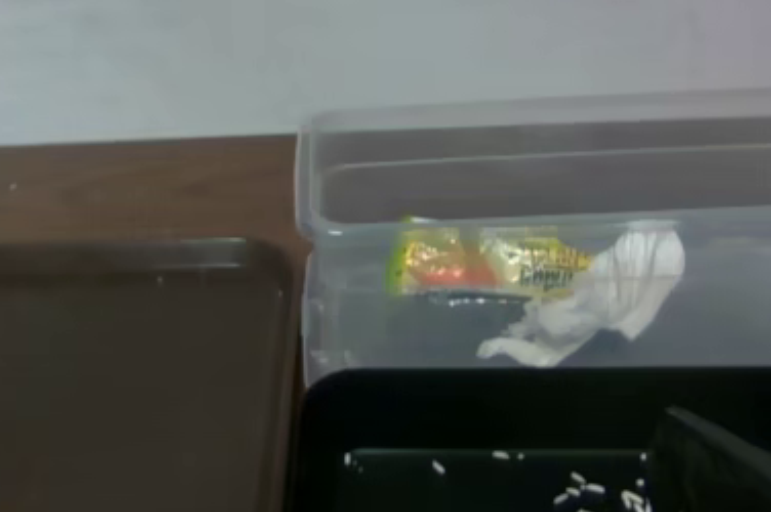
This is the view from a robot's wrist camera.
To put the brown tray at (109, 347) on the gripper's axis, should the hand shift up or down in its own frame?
down
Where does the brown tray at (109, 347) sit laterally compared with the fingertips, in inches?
left by 4.4 inches
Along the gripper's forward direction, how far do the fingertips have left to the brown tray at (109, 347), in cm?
around 24.1 centimeters
